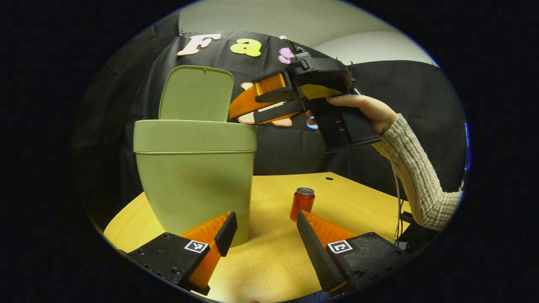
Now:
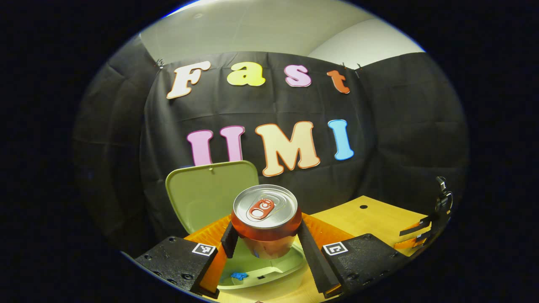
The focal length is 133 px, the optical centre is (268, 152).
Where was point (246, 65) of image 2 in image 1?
[249, 41]
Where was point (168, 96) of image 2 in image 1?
[178, 53]
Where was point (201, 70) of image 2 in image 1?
[212, 39]
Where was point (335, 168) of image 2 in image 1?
[305, 134]
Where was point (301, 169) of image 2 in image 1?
[273, 125]
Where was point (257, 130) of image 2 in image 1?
[242, 85]
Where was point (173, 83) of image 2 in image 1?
[185, 45]
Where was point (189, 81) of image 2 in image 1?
[199, 45]
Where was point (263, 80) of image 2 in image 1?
[259, 53]
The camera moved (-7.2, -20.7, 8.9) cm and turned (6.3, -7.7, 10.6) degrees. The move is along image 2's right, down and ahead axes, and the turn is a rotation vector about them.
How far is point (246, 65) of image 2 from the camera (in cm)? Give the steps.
Same point in image 1: (249, 41)
Lens distortion: too large to triangulate
Depth by eye ≈ 66.5 cm
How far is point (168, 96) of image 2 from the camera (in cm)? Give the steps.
Same point in image 1: (178, 53)
Lens distortion: too large to triangulate
Depth by eye ≈ 54.3 cm
